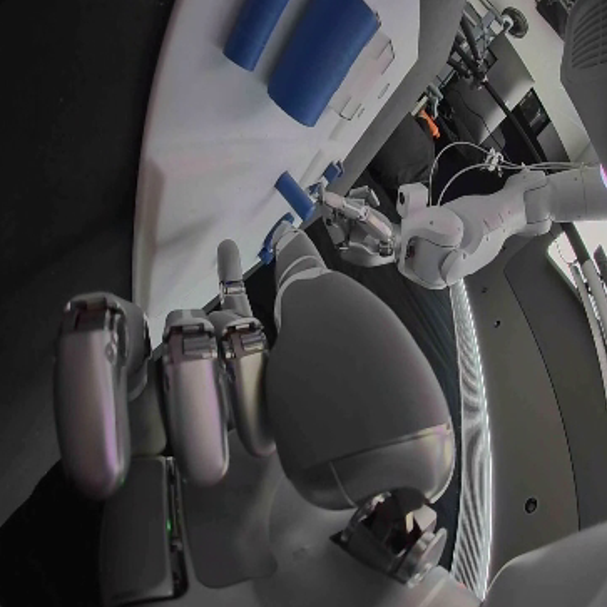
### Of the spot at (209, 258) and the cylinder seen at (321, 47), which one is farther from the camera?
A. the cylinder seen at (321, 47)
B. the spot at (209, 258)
B

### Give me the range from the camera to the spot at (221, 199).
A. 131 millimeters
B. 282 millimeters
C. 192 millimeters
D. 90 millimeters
A

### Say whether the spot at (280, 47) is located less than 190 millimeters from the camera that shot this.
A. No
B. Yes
B

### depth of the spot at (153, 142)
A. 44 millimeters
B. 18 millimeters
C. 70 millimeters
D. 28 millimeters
C

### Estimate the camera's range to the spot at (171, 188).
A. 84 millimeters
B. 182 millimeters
A

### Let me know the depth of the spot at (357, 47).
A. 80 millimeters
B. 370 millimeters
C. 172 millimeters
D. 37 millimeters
A

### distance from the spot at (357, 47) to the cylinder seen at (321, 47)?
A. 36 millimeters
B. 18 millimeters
B

